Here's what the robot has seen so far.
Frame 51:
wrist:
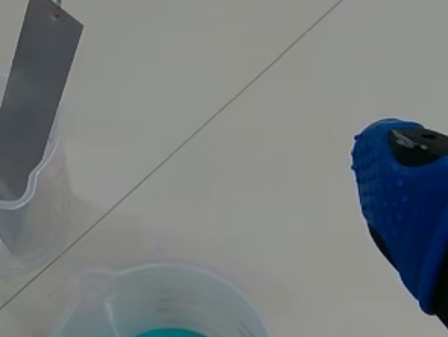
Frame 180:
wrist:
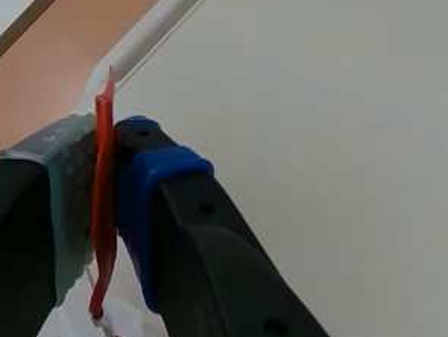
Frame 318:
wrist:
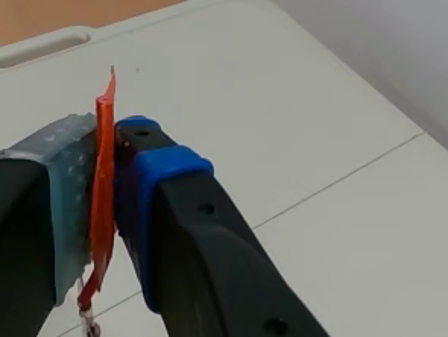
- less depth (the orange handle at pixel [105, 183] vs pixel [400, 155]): orange handle at pixel [105, 183]
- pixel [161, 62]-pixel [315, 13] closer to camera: pixel [161, 62]
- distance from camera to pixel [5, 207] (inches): 3.4
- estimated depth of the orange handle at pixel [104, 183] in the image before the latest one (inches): 4.7
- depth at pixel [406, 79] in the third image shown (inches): 30.0
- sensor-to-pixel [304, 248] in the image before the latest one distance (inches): 10.5
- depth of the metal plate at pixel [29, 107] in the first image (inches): 12.2
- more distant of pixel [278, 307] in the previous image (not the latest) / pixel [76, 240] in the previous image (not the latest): pixel [76, 240] in the previous image (not the latest)
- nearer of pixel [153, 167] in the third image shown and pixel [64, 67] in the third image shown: pixel [153, 167] in the third image shown
